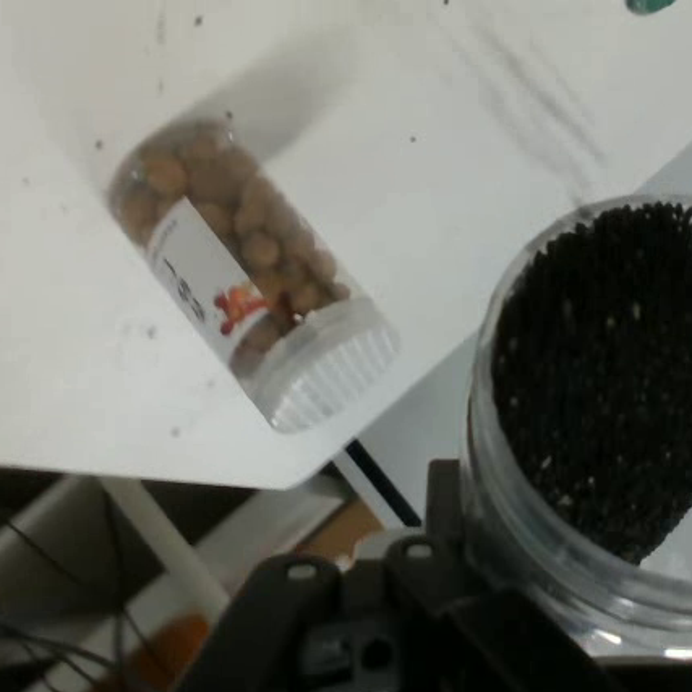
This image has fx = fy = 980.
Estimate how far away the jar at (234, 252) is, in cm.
39.6
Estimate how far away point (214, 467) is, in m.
0.73
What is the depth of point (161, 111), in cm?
38.8
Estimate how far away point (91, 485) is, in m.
1.35
